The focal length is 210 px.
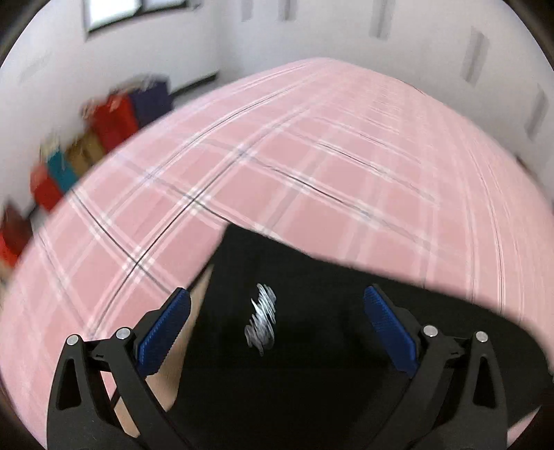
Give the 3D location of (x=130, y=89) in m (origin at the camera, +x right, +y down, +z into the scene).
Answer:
(-1.023, -0.960, 1.001)

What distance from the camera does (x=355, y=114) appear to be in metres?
0.383

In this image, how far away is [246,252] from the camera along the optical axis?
0.177m

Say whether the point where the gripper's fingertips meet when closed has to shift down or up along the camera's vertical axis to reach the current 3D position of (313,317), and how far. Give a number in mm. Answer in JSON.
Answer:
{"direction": "down", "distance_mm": 36}

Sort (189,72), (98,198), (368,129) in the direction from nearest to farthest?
(98,198), (368,129), (189,72)

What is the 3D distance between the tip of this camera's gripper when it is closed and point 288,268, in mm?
41

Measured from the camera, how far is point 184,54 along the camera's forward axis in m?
1.395

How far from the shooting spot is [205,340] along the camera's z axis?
0.138 metres

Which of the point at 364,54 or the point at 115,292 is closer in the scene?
the point at 115,292

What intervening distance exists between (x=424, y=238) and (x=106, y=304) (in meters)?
0.352

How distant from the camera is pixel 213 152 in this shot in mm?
271

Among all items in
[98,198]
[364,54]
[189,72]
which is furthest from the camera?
[189,72]

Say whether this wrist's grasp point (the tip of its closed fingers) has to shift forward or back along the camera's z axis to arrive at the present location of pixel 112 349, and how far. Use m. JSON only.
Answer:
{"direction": "back", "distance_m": 0.080}

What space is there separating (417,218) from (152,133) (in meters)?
0.430

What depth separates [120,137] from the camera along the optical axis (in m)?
1.001

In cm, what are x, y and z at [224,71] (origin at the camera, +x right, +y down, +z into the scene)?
(-56.1, -169.5, 184.0)

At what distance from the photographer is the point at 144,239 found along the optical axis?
18.8 centimetres

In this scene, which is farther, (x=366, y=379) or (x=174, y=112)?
(x=174, y=112)

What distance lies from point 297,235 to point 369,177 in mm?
142

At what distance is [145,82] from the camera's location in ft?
3.439

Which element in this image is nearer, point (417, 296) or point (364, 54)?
point (417, 296)

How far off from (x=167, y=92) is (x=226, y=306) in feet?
4.870

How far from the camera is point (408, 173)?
279 mm

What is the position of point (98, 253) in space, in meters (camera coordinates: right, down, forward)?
(-0.192, 0.031, 0.170)

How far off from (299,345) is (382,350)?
68 millimetres

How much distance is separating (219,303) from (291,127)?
288 millimetres

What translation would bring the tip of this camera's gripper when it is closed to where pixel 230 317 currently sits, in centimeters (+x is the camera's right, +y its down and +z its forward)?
(-3.4, 3.5, 1.8)
